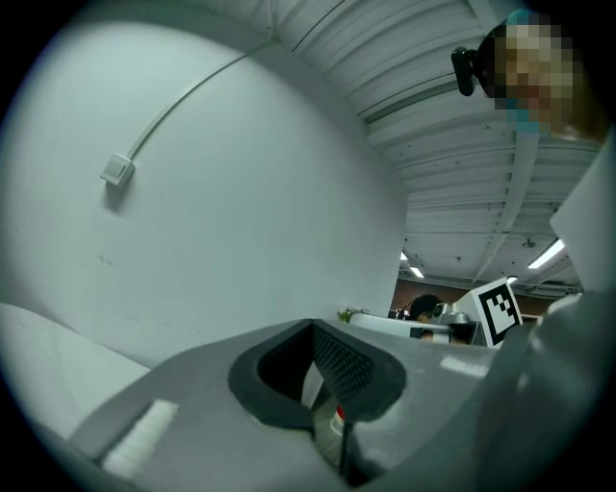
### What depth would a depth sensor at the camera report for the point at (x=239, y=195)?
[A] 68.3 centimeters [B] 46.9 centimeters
[B] 46.9 centimeters

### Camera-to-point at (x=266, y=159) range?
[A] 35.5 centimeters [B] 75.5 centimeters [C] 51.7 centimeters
[C] 51.7 centimeters

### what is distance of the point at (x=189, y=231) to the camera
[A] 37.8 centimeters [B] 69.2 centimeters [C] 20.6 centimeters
[A] 37.8 centimeters

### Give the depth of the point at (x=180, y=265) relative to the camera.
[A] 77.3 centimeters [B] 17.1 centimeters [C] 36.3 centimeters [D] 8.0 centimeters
[C] 36.3 centimeters

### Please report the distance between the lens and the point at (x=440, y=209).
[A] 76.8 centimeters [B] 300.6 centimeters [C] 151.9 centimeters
[C] 151.9 centimeters

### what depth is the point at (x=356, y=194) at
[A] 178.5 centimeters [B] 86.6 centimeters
[B] 86.6 centimeters

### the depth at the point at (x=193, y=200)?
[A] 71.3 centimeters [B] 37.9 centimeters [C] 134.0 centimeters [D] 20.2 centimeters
[B] 37.9 centimeters

